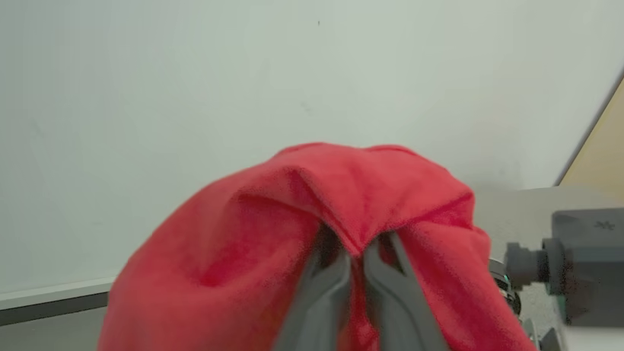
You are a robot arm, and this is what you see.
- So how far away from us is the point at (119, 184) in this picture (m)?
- Roughly 0.636 m
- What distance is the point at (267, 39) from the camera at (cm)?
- Roughly 64.3 cm
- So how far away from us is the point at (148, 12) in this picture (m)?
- Roughly 0.543 m
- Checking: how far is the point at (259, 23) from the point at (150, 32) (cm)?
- Roughly 16.6 cm
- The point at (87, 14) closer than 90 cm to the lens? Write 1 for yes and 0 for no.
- 1
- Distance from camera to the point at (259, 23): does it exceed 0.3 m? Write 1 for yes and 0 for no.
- 1
